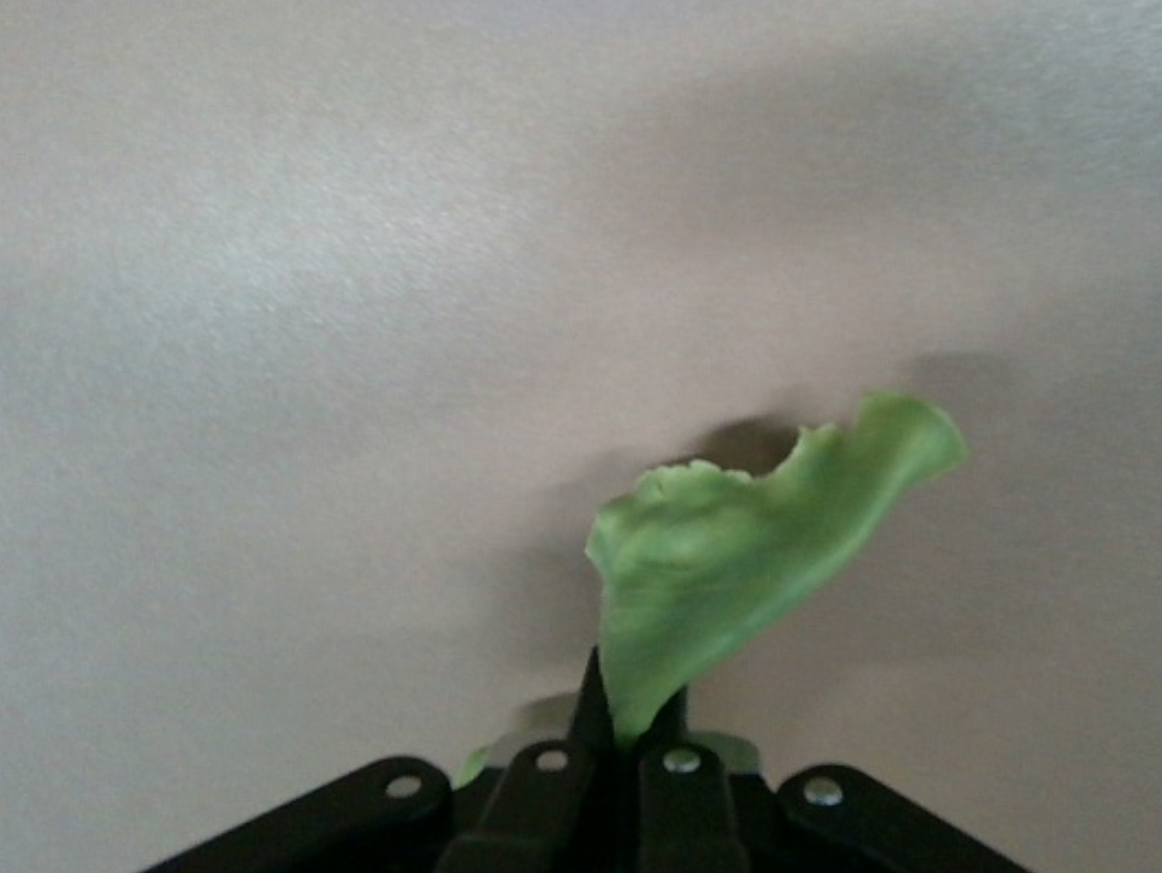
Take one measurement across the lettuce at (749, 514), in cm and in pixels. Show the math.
Physical size ≈ 6.6 cm
Edge pixels: (599, 639), (896, 393)
Apparent size = √((896 − 599)² + (639 − 393)²) = 386 px
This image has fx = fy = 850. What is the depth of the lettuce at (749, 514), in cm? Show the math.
Depth = focal length × physical size / apparent size = 850 × 6.6 / 386 = 14.5 cm
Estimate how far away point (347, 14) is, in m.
0.152
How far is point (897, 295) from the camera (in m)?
0.162
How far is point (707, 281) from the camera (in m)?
0.162
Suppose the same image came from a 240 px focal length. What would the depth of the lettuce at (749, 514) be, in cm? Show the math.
Depth = focal length × physical size / apparent size = 240 × 6.6 / 386 = 4.1 cm
